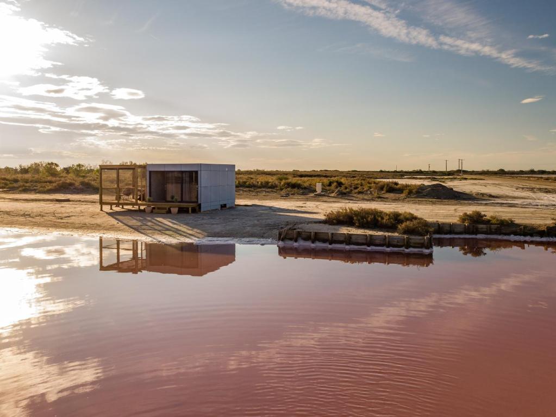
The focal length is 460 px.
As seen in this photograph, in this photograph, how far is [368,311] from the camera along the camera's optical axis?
33.4 ft

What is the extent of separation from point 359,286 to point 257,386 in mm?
6261

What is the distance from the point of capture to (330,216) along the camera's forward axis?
22998 mm

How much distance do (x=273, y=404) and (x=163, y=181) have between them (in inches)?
902

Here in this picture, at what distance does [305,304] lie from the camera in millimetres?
10679

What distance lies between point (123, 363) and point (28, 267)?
332 inches

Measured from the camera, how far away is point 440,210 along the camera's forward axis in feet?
94.4

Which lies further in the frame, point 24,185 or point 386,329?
point 24,185

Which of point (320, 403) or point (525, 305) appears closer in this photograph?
point (320, 403)

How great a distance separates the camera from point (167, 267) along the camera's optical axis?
14.8 metres

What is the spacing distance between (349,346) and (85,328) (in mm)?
5117

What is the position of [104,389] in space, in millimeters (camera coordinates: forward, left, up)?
(6634, 2535, -2638)

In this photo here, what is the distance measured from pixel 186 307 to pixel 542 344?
7.25 m

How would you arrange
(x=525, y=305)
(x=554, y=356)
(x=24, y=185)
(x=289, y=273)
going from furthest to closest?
(x=24, y=185) → (x=289, y=273) → (x=525, y=305) → (x=554, y=356)

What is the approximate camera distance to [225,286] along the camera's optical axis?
40.0 feet

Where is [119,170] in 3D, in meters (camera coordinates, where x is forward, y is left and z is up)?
(28.46, 9.89, 2.38)

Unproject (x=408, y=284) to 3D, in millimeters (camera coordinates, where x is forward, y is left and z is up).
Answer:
(12670, -3647, -2120)

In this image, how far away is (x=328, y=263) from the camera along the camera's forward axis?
608 inches

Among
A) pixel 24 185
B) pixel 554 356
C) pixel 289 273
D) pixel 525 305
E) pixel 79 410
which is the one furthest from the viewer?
pixel 24 185

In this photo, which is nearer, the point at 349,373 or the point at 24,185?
the point at 349,373

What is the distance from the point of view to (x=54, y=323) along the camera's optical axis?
9229mm

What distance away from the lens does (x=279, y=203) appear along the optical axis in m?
33.5

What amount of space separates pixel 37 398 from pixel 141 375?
4.69ft
